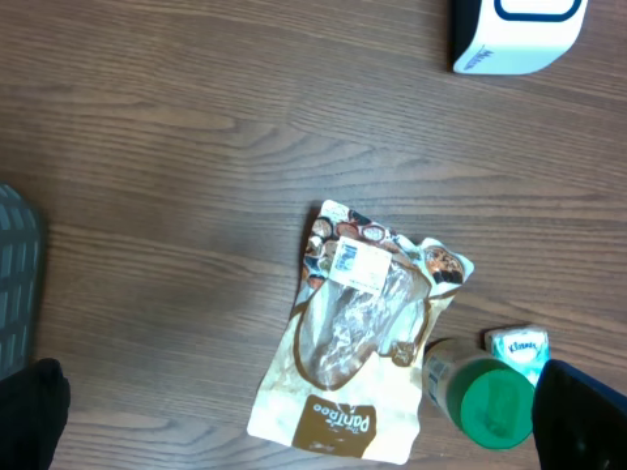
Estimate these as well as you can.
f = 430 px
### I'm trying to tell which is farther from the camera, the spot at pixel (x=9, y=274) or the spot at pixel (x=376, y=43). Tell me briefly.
Probably the spot at pixel (x=376, y=43).

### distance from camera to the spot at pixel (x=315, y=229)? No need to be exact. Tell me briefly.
It's roughly 37 cm from the lens.

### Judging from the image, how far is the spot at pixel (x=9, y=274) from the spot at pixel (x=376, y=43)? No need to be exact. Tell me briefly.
I'd say 36 cm.

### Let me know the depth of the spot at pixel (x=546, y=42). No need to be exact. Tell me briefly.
About 36 cm.

